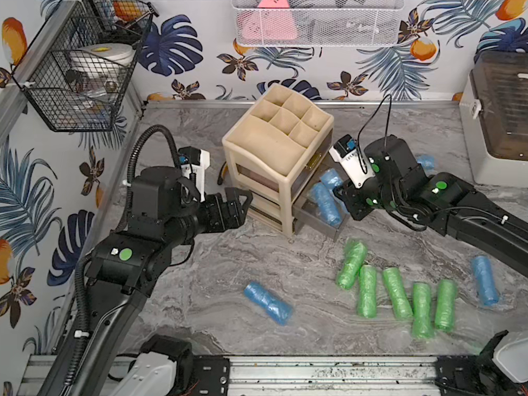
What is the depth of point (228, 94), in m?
1.279
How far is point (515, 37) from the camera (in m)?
1.092
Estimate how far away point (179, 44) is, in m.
1.118
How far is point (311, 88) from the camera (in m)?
1.257
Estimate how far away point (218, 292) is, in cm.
87.5
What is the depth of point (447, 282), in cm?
86.5
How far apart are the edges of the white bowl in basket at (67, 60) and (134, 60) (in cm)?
12.9
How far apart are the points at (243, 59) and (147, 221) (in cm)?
73.5
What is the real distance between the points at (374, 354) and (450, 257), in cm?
28.9
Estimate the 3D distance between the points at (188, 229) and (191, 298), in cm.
35.0
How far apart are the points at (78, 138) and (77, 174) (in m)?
0.090
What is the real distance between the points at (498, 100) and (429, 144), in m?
0.221
